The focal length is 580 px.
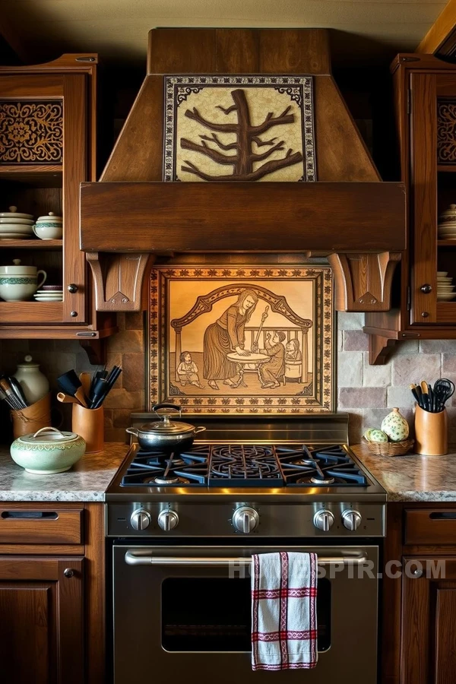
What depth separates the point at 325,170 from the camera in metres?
2.12

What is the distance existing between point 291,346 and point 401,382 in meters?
0.52

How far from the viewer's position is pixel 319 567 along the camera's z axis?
188cm

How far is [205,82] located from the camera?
2188mm

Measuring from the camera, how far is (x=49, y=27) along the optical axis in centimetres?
220

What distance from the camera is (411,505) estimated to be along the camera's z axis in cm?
196

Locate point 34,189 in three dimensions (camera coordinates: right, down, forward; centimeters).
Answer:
(-84, -67, 251)

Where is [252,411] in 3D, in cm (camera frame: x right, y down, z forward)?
(11, 31, 258)

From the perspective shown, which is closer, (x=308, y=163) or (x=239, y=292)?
(x=308, y=163)

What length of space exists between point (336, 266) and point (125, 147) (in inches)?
35.7

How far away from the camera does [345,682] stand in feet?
6.26

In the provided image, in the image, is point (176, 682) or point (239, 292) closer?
point (176, 682)

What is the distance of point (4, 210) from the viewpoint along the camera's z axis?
8.18 feet

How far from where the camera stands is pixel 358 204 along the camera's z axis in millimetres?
2037

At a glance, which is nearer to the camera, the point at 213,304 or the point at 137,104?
the point at 137,104

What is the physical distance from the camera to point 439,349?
2590 mm

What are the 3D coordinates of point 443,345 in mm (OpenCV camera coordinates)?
(970, 15, 2590)

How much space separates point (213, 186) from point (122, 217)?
1.12ft

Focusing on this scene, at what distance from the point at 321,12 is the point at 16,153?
1.25 metres

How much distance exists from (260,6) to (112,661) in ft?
7.70

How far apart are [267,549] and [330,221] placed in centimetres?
115
